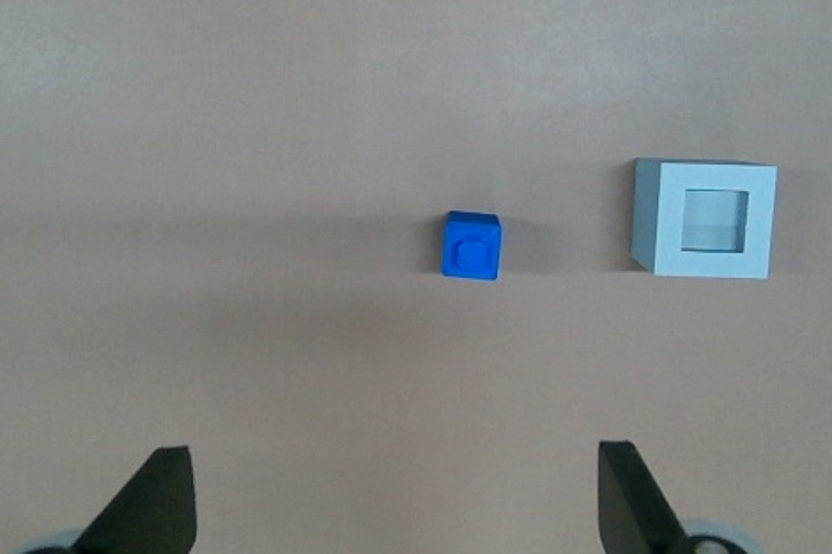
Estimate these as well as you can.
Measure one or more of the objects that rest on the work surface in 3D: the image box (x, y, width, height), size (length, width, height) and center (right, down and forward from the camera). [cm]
1. blue cube: [441, 211, 62, 69]; [4.6, 4.6, 7.8]; [4.8, -3.0, 58.3] cm
2. light blue square block: [632, 159, 145, 119]; [9.7, 9.1, 8.0]; [23.4, -5.3, 56.2] cm

